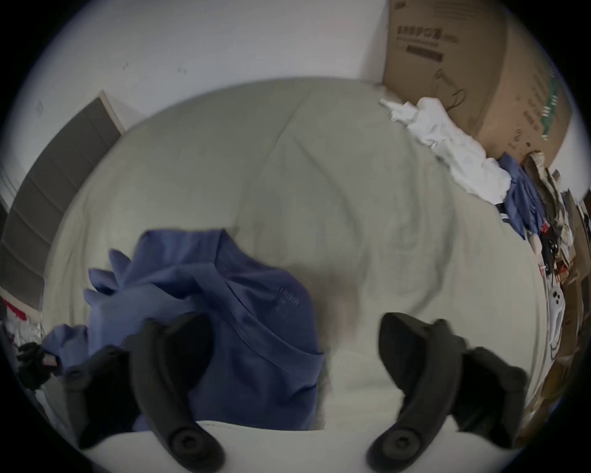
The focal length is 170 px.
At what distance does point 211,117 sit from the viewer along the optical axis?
32.6 cm

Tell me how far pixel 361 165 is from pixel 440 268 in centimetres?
15.6

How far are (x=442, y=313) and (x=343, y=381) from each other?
0.109 metres

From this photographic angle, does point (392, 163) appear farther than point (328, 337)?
Yes

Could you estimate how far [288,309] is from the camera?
0.288 feet

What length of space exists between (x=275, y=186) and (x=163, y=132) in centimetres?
43.4

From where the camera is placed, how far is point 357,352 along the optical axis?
0.111 metres

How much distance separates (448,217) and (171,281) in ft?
0.937

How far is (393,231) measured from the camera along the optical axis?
15.9cm

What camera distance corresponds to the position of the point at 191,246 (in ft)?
0.510

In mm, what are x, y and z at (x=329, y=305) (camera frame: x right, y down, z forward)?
(27, 54, 131)

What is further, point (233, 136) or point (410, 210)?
point (233, 136)

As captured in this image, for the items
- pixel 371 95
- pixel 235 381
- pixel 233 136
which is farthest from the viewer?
pixel 371 95

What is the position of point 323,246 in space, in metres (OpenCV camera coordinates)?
(0.025, 0.009, 0.155)

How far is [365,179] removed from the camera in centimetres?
19.5

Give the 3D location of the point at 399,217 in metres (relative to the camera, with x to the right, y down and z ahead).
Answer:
(0.112, -0.021, 0.166)

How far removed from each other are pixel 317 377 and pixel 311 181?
192mm

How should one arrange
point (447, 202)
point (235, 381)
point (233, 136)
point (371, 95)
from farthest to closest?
point (371, 95) → point (233, 136) → point (447, 202) → point (235, 381)

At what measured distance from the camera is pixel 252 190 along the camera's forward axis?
7.58 inches

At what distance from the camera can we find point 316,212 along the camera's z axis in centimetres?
17.3

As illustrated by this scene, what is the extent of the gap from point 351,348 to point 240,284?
9.7 cm

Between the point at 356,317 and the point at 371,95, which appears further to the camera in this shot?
the point at 371,95

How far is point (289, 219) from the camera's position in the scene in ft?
0.559
